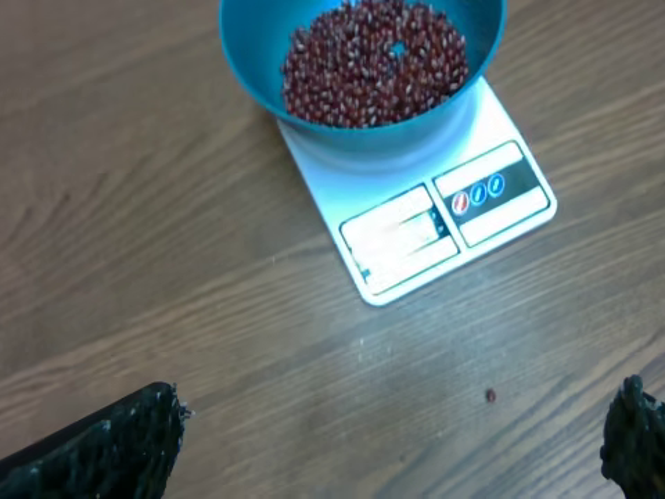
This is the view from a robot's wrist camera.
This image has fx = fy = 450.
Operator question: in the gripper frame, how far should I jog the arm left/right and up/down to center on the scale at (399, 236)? 0.1 cm to the left, 5.6 cm down.
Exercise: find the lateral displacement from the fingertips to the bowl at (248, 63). 9.5 cm to the left.
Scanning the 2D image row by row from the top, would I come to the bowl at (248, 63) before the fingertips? Yes.
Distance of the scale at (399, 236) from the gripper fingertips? 22.1 cm.
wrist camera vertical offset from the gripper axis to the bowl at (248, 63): 5.4 cm up.
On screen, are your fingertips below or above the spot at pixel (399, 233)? Below.
